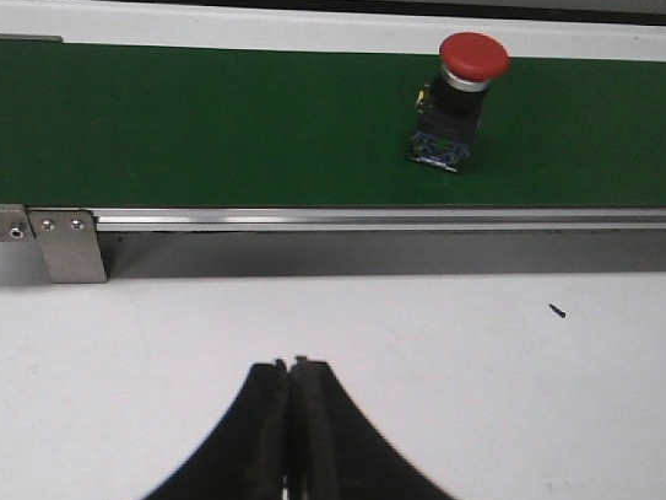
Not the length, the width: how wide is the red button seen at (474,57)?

That'd be about 3.8cm.

